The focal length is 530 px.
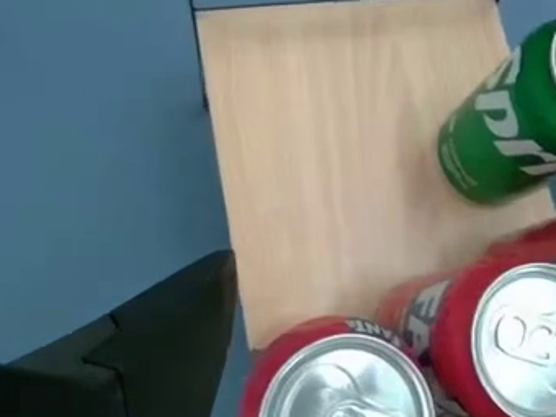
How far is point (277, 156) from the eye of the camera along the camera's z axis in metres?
0.295

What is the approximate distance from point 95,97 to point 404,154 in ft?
0.897

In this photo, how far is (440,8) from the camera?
0.327 meters

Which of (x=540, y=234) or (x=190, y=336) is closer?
(x=190, y=336)

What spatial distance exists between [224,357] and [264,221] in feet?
0.611

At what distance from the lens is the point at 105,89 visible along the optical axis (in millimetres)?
456

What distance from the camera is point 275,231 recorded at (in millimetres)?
286

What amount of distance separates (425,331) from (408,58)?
19.1 cm

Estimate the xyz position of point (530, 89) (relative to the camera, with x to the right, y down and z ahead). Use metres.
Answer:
(0.103, -0.049, 0.200)

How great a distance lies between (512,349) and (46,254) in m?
0.359

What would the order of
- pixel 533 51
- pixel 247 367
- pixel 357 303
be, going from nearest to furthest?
pixel 533 51, pixel 357 303, pixel 247 367

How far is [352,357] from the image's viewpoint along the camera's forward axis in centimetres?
16.2

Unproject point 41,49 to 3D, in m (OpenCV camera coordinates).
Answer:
(-0.190, -0.130, 0.460)

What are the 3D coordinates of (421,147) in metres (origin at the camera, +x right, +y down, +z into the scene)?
(0.085, -0.036, 0.306)

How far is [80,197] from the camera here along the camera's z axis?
0.437 metres

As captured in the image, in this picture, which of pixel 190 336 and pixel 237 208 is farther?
pixel 237 208

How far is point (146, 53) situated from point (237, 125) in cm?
21.0

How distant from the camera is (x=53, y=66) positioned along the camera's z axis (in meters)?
0.457

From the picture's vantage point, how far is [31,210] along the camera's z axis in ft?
1.418

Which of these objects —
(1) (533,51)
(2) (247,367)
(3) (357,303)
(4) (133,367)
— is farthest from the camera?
(2) (247,367)

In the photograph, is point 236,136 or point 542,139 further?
point 236,136

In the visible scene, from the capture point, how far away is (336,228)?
0.290 metres

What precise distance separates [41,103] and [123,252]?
0.451ft
